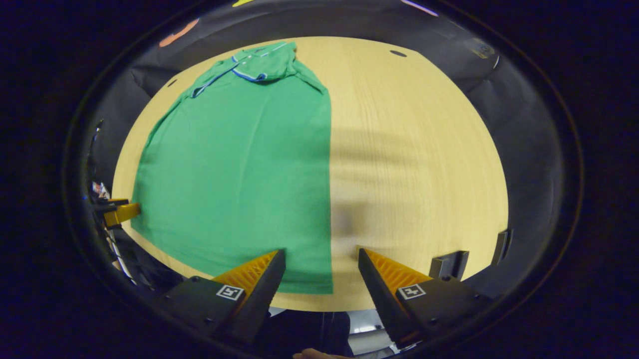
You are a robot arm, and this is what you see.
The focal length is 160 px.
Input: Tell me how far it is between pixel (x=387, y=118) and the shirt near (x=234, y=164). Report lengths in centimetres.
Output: About 20.4 centimeters
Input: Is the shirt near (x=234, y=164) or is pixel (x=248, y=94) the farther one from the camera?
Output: Pixel (x=248, y=94)
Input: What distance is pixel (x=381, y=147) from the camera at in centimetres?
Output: About 17.0 centimeters
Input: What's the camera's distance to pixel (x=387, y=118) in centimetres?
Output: About 18.2 centimeters
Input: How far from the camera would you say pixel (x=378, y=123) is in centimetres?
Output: About 18.0 centimeters
